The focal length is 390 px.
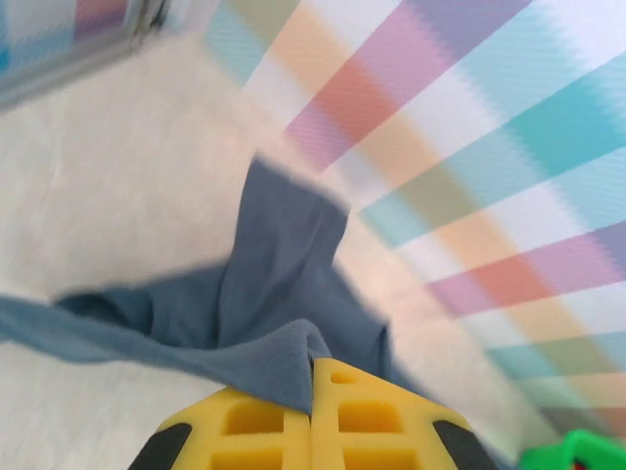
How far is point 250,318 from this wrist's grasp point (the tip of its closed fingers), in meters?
0.343

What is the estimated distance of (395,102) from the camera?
0.477 metres

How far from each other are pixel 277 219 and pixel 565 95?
1.127 feet

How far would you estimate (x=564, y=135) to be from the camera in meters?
0.407

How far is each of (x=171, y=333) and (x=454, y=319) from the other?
487 mm

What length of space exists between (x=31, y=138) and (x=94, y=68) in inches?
5.02

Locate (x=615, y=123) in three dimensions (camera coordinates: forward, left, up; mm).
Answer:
(378, -307, 112)

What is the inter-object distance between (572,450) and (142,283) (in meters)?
0.650

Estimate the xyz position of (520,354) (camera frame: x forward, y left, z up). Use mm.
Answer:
(660, -370, -206)

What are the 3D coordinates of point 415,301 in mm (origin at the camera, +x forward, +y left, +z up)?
(625, -176, -105)

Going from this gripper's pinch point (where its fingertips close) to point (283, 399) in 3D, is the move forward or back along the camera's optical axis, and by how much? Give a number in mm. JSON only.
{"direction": "back", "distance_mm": 22}

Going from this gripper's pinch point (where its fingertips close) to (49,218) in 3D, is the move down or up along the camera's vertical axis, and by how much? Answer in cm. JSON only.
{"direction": "up", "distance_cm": 5.3}

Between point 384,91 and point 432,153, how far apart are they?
0.329 ft

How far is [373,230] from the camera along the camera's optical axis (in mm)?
627

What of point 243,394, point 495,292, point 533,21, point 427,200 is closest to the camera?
point 243,394

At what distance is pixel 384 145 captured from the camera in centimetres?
52.4

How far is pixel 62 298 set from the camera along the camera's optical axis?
360 mm

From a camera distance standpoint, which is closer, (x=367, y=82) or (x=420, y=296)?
(x=367, y=82)

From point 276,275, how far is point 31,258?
0.814ft

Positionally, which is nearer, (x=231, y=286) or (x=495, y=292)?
(x=231, y=286)

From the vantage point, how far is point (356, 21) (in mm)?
437

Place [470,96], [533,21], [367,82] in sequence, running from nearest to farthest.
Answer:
[533,21]
[470,96]
[367,82]

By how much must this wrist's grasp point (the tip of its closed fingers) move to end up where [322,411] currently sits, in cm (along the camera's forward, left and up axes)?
(-2.7, -0.2, 0.5)

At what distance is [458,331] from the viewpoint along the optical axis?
2.159 ft

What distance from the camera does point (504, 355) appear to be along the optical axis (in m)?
0.681

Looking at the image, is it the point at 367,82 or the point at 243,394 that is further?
the point at 367,82

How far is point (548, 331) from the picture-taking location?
1.954 ft
